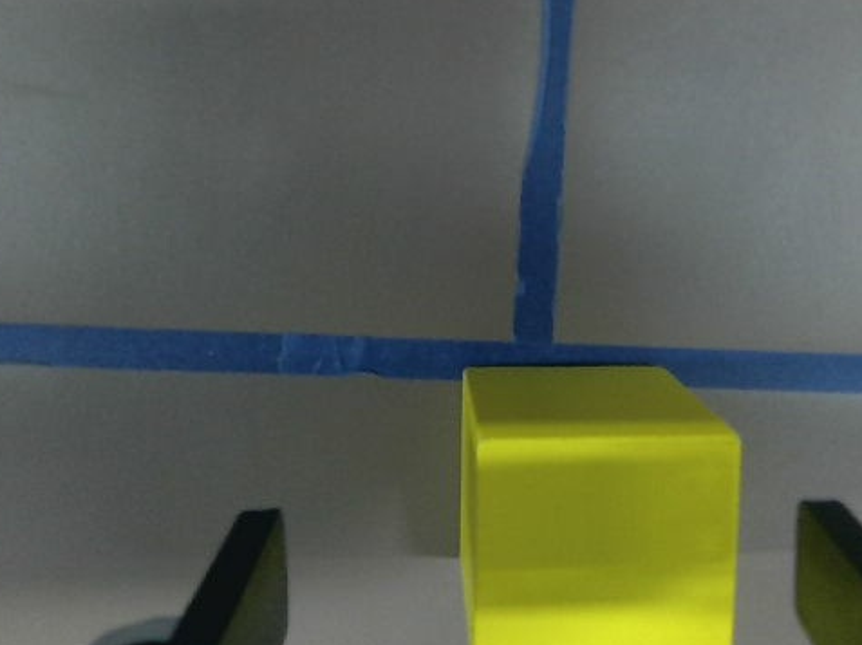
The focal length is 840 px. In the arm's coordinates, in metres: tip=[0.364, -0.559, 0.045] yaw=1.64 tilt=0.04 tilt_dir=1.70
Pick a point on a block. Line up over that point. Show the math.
Block: at (602, 474)
Going straight down, the gripper lands at: (534, 523)
Error right in the image ≈ 0.014 m
Error up in the image ≈ 0.010 m
Image right, in the arm's axes = (cos(yaw), sin(yaw)) = (cos(1.64), sin(1.64)) = (-0.069, 0.998)
Image up, in the arm's axes = (-sin(yaw), cos(yaw)) = (-0.998, -0.069)
Move = error right * image right + error up * image up = 0.014 * (-0.069, 0.998) + 0.010 * (-0.998, -0.069) = (-0.011, 0.013) m
Goal = tip + move = (0.364, -0.559) + (-0.011, 0.013) = (0.353, -0.546) m
Length of the move = sqrt((-0.011)^2 + 0.013^2) = 0.017 m
Lined up before the move (within 0.02 m)? 0.017 < 0.02, so yes
